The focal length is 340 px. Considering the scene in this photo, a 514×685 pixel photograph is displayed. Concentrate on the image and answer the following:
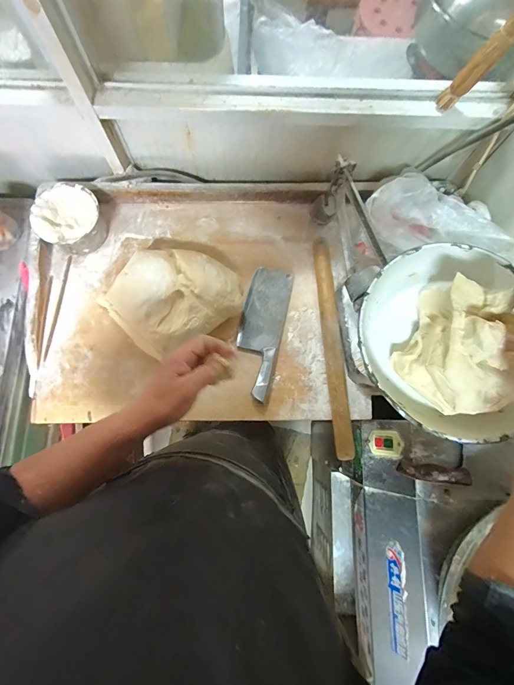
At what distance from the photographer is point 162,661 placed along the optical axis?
0.651 feet

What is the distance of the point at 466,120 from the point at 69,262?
80.1 cm

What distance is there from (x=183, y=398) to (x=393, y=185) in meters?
0.50

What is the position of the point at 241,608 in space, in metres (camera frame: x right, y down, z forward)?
(-0.012, 0.203, 0.259)

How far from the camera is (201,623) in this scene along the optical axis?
0.766 ft

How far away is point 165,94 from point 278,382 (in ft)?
1.81

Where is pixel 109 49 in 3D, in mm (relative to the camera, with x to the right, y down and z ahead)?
(-263, -525, 606)

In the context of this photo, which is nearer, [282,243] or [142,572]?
[142,572]

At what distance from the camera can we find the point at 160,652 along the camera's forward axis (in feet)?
0.67

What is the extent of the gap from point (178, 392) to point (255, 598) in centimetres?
20.8

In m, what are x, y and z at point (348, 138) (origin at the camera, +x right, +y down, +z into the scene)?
(0.186, -0.413, 0.687)

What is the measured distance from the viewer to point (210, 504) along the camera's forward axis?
350 millimetres

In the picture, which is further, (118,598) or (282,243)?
(282,243)

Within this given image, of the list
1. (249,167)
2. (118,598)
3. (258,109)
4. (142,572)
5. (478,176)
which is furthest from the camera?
(249,167)

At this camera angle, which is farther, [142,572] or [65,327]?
[65,327]

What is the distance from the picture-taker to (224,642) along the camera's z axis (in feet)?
0.75

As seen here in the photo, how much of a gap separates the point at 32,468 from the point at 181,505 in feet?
0.55

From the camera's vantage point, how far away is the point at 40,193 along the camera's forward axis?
70.3 cm

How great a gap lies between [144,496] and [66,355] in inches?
19.42

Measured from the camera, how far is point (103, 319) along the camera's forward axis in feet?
2.37

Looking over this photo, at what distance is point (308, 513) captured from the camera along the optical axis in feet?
4.30

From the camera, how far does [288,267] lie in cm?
74.5

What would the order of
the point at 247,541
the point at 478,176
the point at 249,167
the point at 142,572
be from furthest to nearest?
the point at 249,167, the point at 478,176, the point at 247,541, the point at 142,572
